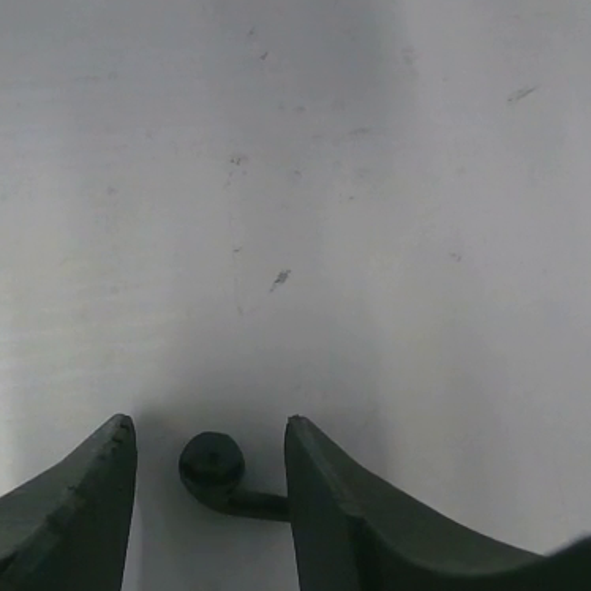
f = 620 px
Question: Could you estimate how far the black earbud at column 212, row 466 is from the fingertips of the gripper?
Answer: The gap is 0.009 m.

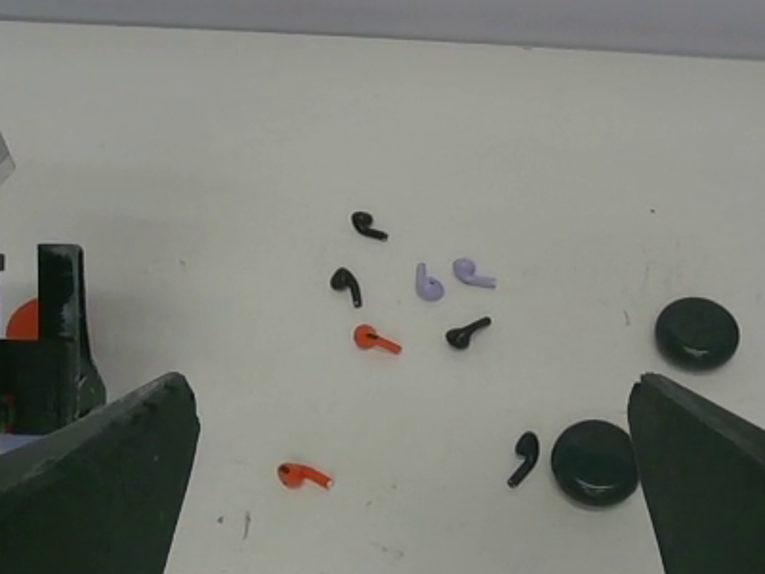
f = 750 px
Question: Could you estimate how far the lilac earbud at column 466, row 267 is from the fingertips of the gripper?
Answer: The gap is 0.363 m.

